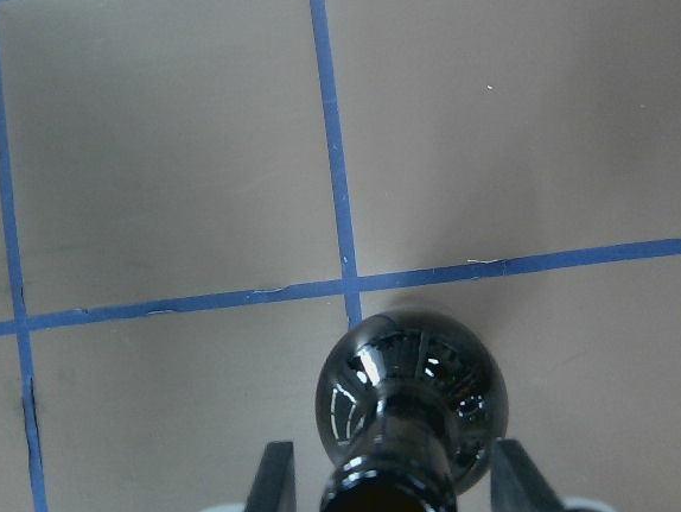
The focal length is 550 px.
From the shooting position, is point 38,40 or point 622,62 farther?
point 38,40

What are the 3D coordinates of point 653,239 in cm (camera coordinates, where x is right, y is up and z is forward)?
(19.1, 1.0, 33.0)

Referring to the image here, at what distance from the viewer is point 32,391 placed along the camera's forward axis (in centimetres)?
39.7

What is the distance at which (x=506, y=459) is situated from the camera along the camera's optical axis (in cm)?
14.0

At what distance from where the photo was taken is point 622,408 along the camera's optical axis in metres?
0.33

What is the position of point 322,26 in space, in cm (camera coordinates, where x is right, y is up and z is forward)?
(-1.2, 15.2, 36.5)

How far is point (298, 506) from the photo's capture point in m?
0.36

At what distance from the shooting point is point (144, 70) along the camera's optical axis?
1.265 feet

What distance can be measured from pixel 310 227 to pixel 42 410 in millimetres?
234

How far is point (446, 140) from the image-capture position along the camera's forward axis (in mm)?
351

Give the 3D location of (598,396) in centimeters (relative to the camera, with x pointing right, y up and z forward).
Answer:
(16.0, -8.7, 33.4)

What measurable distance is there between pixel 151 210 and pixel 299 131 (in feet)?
0.38

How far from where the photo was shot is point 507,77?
34.5cm

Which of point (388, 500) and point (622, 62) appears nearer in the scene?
point (388, 500)

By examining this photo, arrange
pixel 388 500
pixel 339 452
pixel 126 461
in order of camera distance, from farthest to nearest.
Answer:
pixel 126 461 > pixel 339 452 > pixel 388 500

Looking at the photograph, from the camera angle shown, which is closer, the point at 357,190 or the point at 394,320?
the point at 394,320

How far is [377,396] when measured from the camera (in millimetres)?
189

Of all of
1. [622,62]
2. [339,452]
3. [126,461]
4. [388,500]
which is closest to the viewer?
[388,500]

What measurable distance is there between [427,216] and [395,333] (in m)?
0.16

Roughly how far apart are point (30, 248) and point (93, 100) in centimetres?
11.5

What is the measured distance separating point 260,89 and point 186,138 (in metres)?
0.06

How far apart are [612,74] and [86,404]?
0.41 m

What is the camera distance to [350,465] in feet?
0.42
